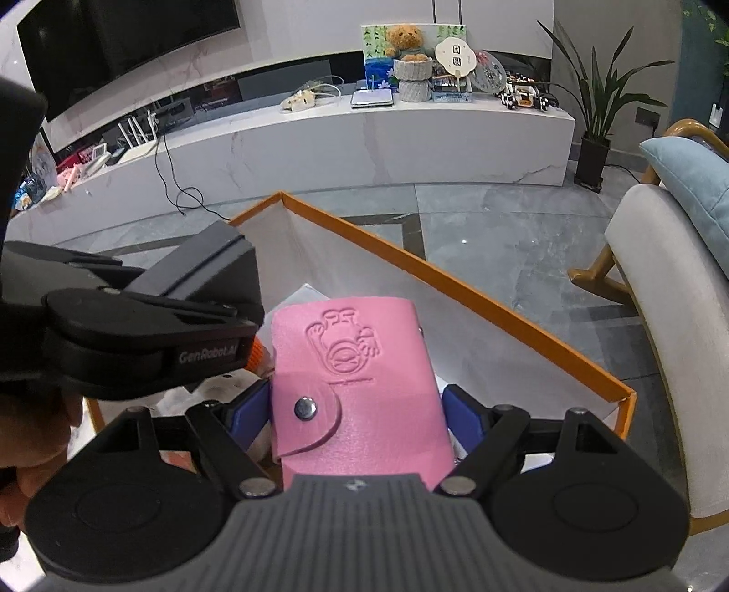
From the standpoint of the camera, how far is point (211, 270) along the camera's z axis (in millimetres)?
157

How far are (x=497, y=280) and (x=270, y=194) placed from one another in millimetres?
911

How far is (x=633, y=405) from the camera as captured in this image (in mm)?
122

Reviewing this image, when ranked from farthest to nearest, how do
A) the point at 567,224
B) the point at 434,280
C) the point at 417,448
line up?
the point at 567,224
the point at 434,280
the point at 417,448

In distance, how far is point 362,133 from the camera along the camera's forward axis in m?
1.077

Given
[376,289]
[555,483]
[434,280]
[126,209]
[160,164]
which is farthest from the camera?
[126,209]

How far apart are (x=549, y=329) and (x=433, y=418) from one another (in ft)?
2.518

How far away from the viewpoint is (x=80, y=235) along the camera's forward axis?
1.397 m

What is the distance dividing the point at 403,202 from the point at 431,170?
0.592 feet

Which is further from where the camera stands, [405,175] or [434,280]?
[405,175]

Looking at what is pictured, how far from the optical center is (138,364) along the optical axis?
79 mm

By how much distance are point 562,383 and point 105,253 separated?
5.593 ft

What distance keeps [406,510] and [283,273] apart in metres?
0.293

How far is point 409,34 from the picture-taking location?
35.61 inches

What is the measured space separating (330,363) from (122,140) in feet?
5.843

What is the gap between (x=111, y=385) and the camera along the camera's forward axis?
7.3 cm

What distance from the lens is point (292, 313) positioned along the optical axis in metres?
0.144

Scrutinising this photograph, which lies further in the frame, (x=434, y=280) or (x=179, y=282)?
(x=434, y=280)

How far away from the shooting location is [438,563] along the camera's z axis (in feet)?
0.121

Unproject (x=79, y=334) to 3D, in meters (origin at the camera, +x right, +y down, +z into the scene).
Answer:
(-0.069, 0.007, 0.064)

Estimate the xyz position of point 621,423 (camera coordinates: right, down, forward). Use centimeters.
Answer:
(12.7, 5.7, 12.2)

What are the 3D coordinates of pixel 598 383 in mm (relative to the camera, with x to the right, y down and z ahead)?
(123, 40, 141)
